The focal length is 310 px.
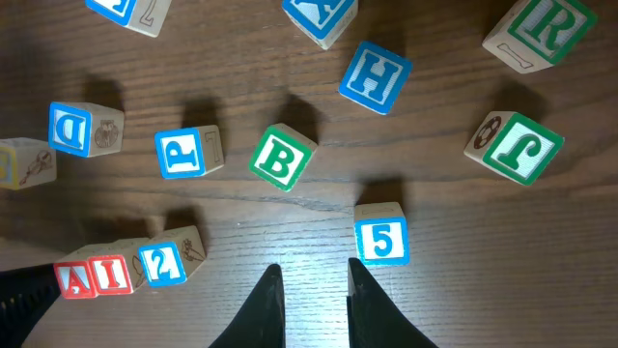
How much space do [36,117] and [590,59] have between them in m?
0.373

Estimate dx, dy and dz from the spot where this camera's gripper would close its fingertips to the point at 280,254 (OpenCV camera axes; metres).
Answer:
(-0.019, 0.025, 0.135)

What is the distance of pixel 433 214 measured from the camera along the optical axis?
207 mm

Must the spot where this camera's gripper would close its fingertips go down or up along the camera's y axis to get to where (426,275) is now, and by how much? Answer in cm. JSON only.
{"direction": "down", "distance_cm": 3.6}

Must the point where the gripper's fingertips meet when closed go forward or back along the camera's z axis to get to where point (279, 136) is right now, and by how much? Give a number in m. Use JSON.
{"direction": "forward", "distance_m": 0.087}

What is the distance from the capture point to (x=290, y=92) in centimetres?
20.5

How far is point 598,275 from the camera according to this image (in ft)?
0.655

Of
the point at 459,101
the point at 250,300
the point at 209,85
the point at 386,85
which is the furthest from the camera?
the point at 209,85

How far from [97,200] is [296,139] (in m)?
0.174

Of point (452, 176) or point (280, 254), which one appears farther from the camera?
point (280, 254)

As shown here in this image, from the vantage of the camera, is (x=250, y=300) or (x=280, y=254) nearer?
(x=250, y=300)

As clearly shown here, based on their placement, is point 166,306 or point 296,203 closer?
point 296,203

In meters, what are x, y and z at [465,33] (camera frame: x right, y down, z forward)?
(0.094, -0.082, 0.183)

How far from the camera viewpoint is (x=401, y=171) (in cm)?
20.5

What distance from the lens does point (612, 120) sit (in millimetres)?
181

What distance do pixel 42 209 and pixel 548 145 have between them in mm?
355

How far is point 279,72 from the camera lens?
8.02 inches

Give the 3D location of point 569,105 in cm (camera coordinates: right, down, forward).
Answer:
(15.5, -3.9, 18.3)

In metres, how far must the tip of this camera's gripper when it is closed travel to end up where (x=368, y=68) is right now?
0.120

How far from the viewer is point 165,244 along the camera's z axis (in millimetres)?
207

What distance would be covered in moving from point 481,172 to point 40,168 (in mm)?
310

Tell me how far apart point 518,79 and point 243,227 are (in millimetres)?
201

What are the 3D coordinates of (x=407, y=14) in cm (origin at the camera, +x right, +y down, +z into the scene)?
(6.0, -9.5, 18.6)

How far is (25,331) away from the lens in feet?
0.693

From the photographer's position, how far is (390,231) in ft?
0.599

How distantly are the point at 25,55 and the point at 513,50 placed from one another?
32.3 centimetres

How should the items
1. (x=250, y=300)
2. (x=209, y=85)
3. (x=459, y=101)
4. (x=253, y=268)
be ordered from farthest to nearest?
(x=253, y=268)
(x=209, y=85)
(x=459, y=101)
(x=250, y=300)
